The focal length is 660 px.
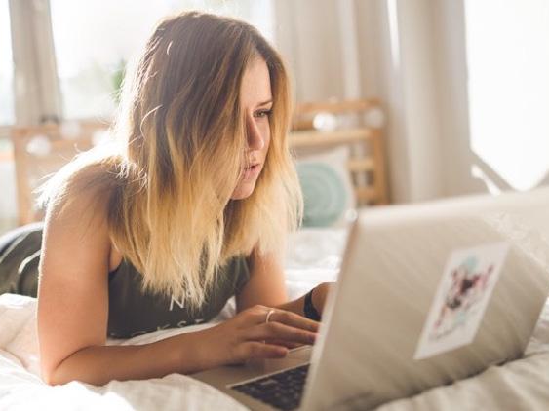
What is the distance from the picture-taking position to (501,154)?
2.15m

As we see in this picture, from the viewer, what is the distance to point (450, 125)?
2507 mm

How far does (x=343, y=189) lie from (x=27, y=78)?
141cm

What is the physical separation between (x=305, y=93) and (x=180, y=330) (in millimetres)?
2091

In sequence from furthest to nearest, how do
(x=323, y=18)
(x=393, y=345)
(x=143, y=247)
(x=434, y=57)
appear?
1. (x=323, y=18)
2. (x=434, y=57)
3. (x=143, y=247)
4. (x=393, y=345)

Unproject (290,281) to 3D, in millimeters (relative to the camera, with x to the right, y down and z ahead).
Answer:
(35, 174, 1494)

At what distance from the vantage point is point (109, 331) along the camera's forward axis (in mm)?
1180

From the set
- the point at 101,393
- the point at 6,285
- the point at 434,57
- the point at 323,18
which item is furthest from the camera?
the point at 323,18

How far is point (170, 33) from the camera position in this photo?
1008 millimetres

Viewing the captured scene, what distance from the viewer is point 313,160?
2611mm

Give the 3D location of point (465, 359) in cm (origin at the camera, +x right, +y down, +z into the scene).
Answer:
(21, 17, 74)

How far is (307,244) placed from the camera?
201 cm

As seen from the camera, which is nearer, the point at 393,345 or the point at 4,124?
the point at 393,345

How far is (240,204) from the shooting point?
1231mm

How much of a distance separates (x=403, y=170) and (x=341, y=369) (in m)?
2.17

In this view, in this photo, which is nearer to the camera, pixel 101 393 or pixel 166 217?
pixel 101 393

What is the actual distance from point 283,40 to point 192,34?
6.93 feet

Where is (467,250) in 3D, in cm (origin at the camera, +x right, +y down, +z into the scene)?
(18, 4, 61)

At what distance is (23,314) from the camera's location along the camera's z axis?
3.84ft

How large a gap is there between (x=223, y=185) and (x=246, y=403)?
1.36 ft

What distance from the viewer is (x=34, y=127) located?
2.59m

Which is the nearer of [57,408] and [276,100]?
[57,408]

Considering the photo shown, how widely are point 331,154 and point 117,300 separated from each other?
1.68 meters
